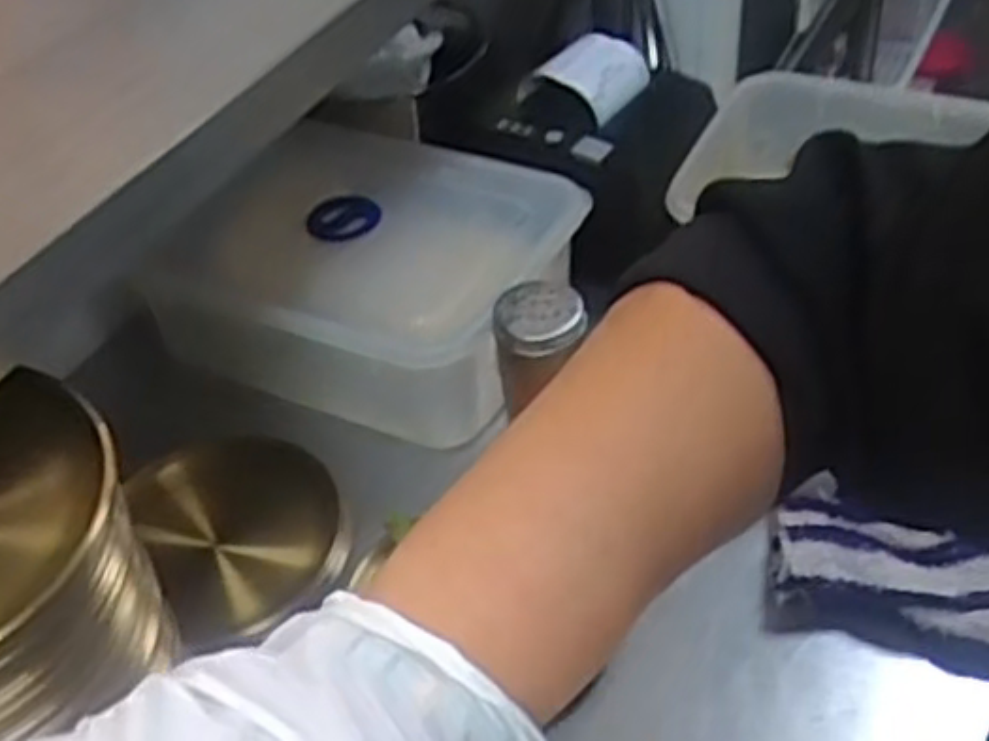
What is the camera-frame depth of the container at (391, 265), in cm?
87.6
